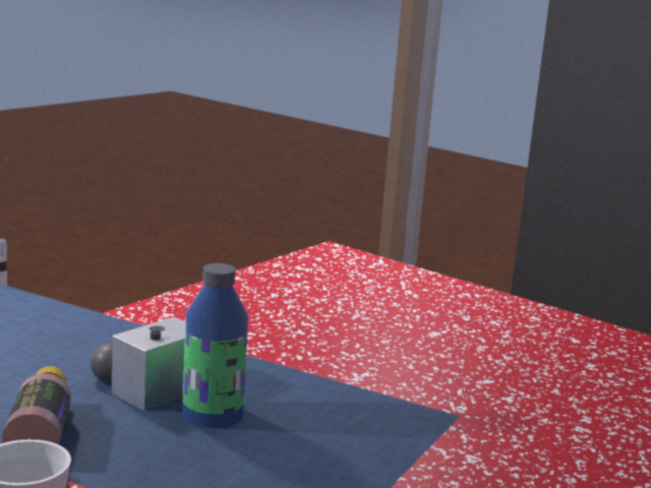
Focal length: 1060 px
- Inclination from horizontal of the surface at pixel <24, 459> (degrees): 81
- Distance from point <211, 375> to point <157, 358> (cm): 6.8
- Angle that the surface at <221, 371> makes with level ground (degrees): 90
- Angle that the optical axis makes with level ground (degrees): 17
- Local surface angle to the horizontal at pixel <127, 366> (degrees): 90
